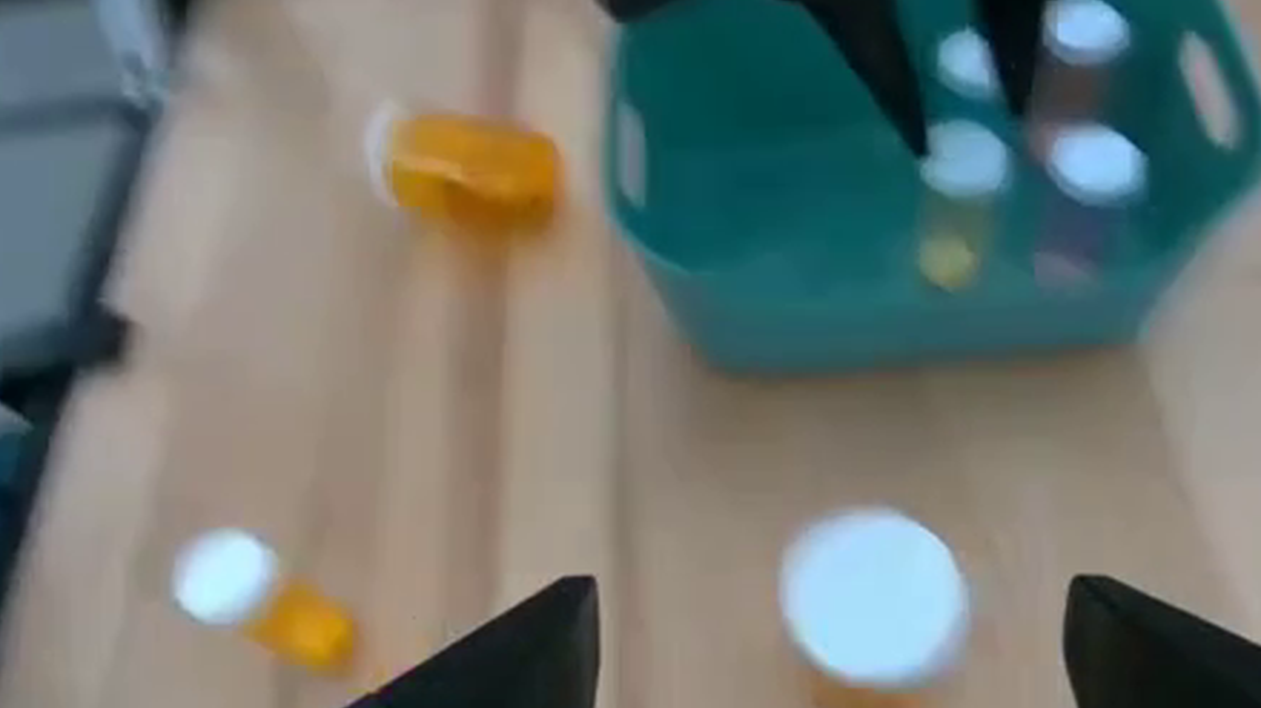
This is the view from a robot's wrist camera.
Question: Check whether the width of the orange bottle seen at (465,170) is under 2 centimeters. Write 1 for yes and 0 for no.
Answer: 0

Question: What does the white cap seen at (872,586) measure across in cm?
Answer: 4.6

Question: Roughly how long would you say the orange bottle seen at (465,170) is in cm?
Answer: 7.6

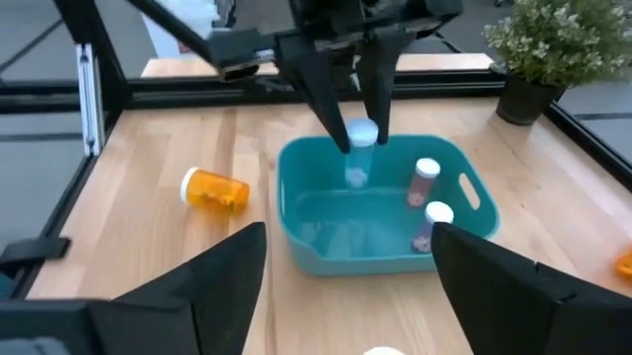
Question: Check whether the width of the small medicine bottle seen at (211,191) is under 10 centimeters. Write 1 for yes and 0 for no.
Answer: 1

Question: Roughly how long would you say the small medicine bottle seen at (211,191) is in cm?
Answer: 7.4

